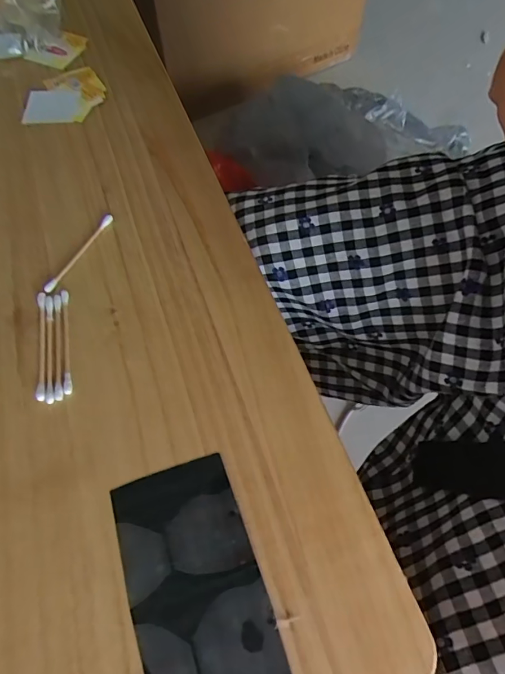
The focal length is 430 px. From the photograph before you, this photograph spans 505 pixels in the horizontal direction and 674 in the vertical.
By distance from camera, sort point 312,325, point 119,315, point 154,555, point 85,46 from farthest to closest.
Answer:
1. point 85,46
2. point 312,325
3. point 119,315
4. point 154,555

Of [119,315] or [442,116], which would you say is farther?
[442,116]

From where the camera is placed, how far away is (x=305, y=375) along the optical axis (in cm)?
25.6

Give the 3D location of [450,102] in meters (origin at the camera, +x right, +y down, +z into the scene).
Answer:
(0.659, -0.779, 1.445)

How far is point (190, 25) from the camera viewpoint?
1.038m

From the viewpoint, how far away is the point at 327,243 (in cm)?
31.1

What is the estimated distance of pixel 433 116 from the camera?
1.443 m

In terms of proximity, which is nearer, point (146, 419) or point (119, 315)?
point (146, 419)

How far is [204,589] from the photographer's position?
20.6cm

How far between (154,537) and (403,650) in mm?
126

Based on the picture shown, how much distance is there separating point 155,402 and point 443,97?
1.590 m

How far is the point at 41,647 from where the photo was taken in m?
0.194

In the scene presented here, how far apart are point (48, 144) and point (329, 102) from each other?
49.6 centimetres

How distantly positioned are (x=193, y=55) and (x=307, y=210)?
1118 mm

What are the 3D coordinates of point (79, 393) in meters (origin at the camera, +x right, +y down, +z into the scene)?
(-0.099, 0.032, 0.249)

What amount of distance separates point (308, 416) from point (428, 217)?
157 millimetres

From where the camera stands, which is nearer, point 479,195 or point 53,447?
point 53,447

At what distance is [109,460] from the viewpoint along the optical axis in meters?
0.232

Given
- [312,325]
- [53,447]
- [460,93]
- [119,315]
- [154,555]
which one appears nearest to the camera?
[154,555]

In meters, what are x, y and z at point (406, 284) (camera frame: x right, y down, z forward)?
(0.109, -0.037, 0.307)

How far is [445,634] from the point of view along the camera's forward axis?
0.718ft

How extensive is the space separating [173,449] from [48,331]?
4.29 inches

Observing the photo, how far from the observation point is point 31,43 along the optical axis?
1.343 feet
